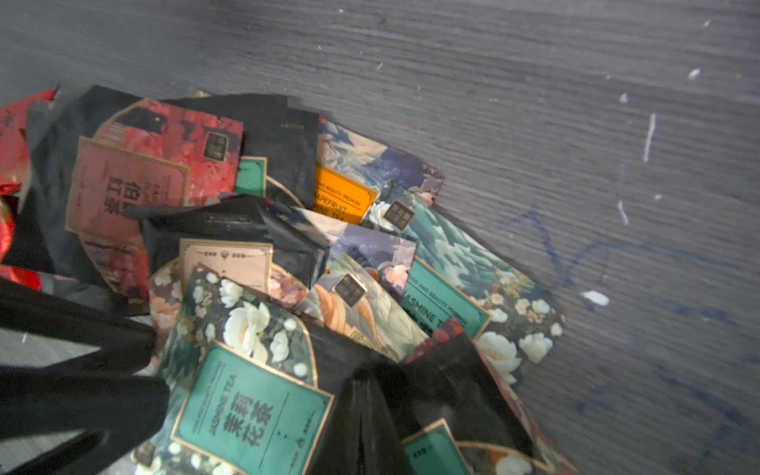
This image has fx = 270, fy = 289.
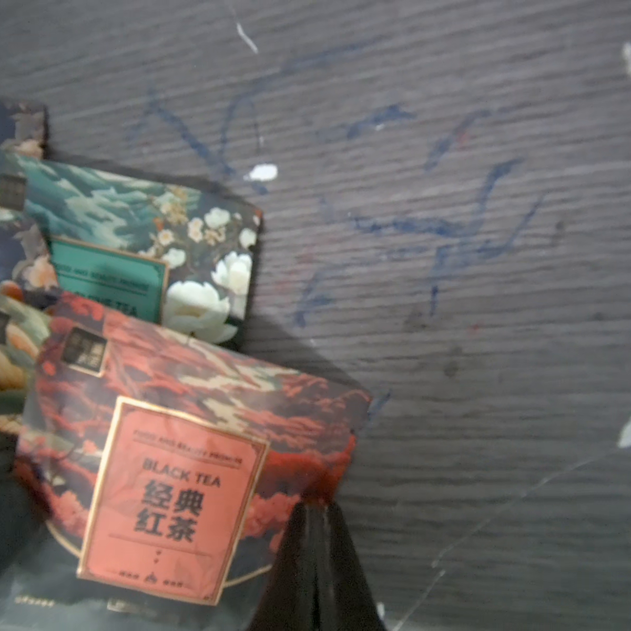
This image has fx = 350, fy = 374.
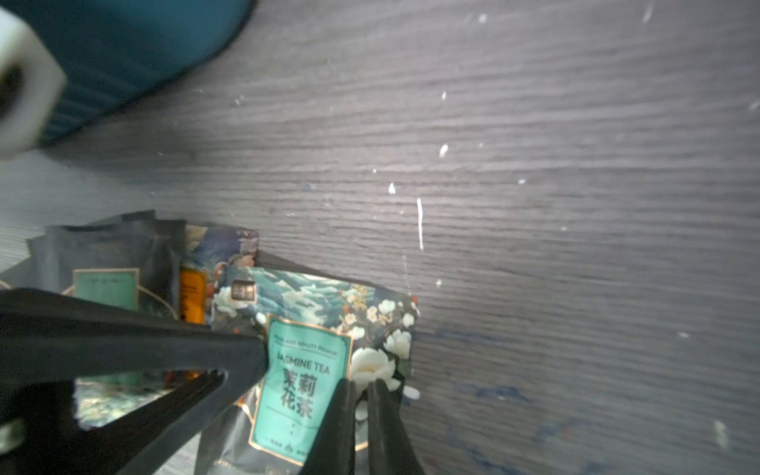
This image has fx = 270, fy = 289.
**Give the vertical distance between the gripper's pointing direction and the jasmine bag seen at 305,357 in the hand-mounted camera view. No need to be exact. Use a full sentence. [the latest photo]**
In the eye-in-hand camera, the up/down gap between the gripper's aim and the jasmine bag seen at 305,357 is 1 cm up.

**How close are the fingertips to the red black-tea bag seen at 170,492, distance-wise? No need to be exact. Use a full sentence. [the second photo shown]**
The red black-tea bag seen at 170,492 is located 4 cm from the end effector's fingertips.

